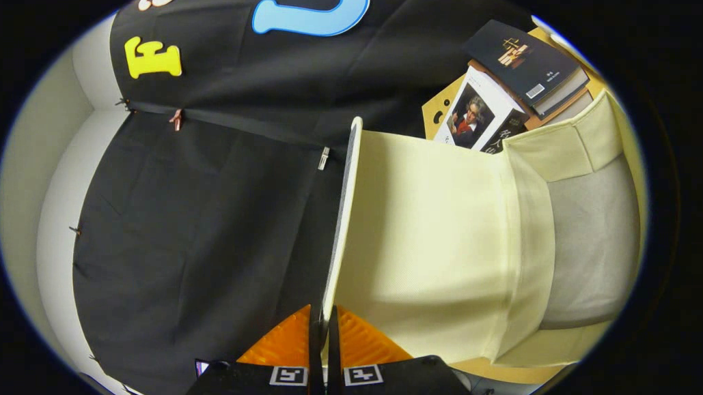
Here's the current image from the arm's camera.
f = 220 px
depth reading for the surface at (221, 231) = 69.3 cm
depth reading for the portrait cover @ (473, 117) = 36.5 cm
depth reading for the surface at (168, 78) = 56.5 cm
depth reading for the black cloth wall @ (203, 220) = 68.3 cm
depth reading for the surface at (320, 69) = 63.5 cm
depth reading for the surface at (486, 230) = 20.7 cm
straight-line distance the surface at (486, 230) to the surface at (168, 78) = 114.9 cm
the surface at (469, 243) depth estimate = 19.9 cm
